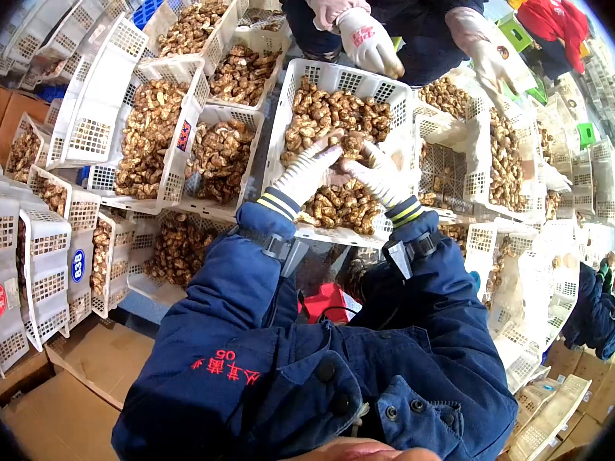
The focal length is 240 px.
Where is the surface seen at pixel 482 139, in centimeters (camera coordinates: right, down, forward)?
(61.8, -31.8, 61.5)

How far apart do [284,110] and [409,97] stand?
36.2cm

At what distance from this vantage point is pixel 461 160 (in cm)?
91.1

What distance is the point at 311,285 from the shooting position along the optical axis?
2.942 ft

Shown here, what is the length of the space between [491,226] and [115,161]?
1.338m

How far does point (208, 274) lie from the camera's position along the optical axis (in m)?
0.308

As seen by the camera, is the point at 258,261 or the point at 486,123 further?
the point at 486,123

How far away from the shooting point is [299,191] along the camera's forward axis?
37.5 centimetres

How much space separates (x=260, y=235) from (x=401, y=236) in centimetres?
22.3

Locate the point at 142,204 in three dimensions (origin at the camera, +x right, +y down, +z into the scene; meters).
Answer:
(-0.457, -0.070, 0.533)

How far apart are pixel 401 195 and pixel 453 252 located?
0.430ft

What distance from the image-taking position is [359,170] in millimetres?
378

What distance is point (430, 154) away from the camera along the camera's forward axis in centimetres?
89.0

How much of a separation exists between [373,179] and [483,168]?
0.561 metres

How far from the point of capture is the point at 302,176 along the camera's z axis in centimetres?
36.2

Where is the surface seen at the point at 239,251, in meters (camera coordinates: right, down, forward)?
(-0.095, 0.030, 0.320)

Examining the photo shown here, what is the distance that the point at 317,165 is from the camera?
36.5 cm

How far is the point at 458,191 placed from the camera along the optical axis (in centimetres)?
91.2

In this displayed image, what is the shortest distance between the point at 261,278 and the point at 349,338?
5.86 inches
